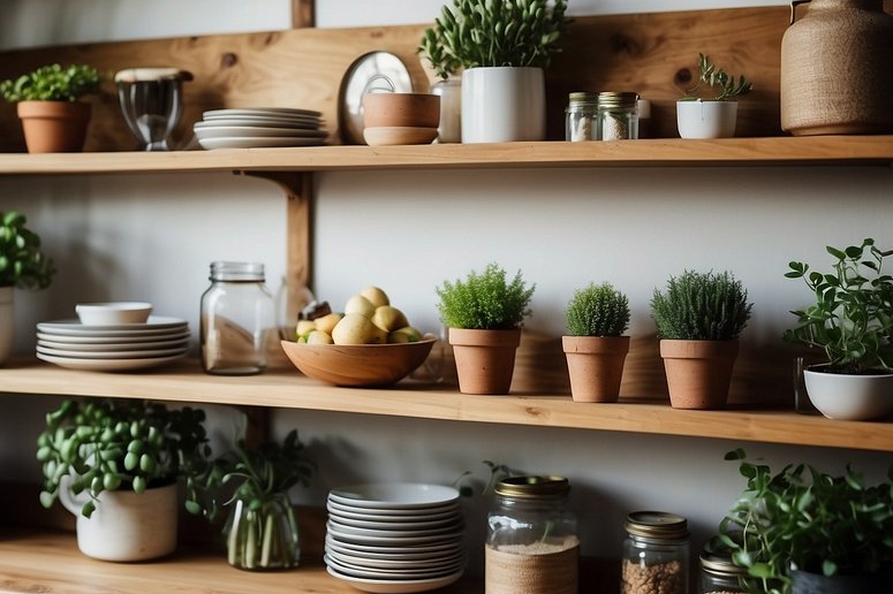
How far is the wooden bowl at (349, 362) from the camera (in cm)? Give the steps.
Opposite edges: (280, 345), (436, 342)
Actual size ≈ 27.4 cm
Size in pixels = √((436 − 280)² + (345 − 342)²) = 156 px
Focal length ≈ 1160 px
Depth = focal length × actual size / size in pixels = 1160 × 27.4 / 156 = 203.7 cm
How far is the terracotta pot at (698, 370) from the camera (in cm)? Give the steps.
Opposite edges: (660, 354), (737, 354)
Actual size ≈ 12.3 cm
Size in pixels = 737 − 660 = 77 px
Depth = focal length × actual size / size in pixels = 1160 × 12.3 / 77 = 185.3 cm
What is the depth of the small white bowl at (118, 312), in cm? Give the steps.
Opposite edges: (76, 314), (151, 312)
Actual size ≈ 15.0 cm
Size in pixels = √((151 − 76)² + (314 − 312)²) = 75 px
Depth = focal length × actual size / size in pixels = 1160 × 15.0 / 75 = 232.0 cm
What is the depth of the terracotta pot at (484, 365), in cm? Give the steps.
Opposite edges: (447, 340), (520, 340)
Actual size ≈ 12.5 cm
Size in pixels = 520 − 447 = 73 px
Depth = focal length × actual size / size in pixels = 1160 × 12.5 / 73 = 198.6 cm
